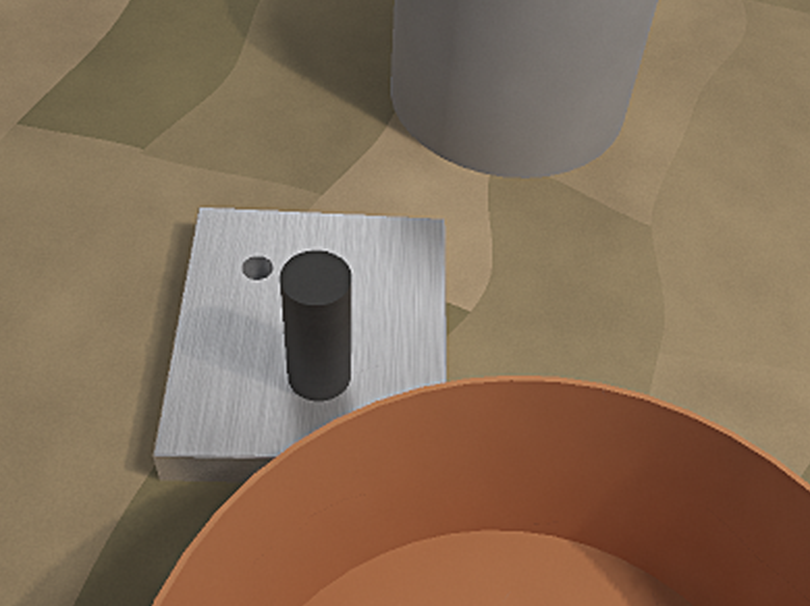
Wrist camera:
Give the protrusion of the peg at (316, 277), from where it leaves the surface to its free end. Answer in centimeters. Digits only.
4.3
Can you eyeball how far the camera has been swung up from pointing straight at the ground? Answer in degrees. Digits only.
38
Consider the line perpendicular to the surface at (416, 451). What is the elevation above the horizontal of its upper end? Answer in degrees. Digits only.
5
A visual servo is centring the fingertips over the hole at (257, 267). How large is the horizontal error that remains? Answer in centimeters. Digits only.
16.1
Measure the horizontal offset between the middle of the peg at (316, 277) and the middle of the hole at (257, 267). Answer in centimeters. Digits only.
4.3
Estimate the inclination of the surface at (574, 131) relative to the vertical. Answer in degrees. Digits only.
0
